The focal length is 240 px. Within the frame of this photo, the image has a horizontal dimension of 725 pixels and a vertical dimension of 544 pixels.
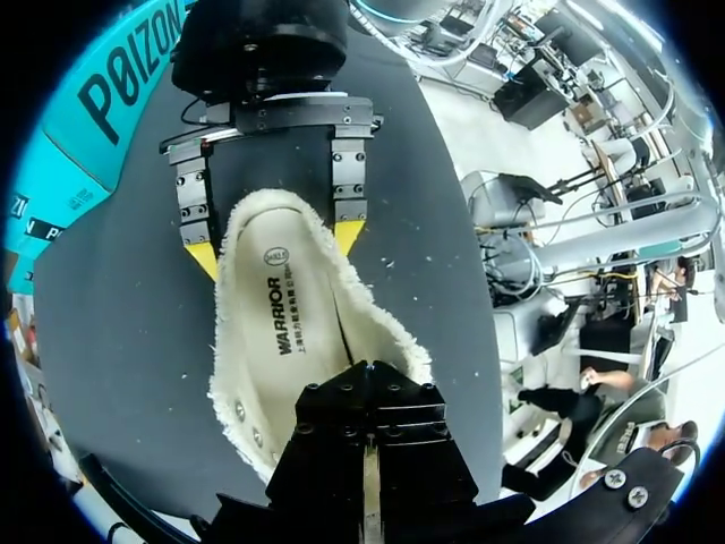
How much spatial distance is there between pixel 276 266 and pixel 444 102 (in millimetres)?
1750

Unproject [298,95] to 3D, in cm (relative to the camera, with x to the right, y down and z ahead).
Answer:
(-3.7, -9.6, 9.5)

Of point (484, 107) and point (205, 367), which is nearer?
point (205, 367)

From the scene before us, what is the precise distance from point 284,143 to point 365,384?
0.206 metres

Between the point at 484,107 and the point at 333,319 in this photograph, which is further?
the point at 484,107

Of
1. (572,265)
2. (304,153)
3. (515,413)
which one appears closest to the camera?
(304,153)

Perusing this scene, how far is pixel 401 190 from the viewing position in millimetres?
214

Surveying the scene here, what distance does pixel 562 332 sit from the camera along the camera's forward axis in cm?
63.2

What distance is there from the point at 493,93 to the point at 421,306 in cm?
209.2

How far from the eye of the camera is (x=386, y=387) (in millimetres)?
86

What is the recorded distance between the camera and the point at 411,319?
20.1cm

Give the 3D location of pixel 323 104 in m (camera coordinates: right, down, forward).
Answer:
(-0.024, -0.092, 0.101)

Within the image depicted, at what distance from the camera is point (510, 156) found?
141.0 centimetres

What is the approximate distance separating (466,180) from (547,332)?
708 millimetres

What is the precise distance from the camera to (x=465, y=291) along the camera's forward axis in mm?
222

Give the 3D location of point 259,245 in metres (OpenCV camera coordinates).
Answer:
(-0.069, -0.021, 0.141)

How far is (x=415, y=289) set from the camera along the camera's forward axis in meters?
0.205

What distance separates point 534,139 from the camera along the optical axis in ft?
5.265

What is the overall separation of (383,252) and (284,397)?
0.446 feet

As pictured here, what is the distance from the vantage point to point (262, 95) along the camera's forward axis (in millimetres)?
87

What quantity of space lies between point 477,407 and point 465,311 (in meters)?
0.111

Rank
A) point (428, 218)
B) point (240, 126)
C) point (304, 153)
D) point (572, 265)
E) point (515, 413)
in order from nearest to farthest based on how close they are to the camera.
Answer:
point (240, 126), point (304, 153), point (428, 218), point (572, 265), point (515, 413)
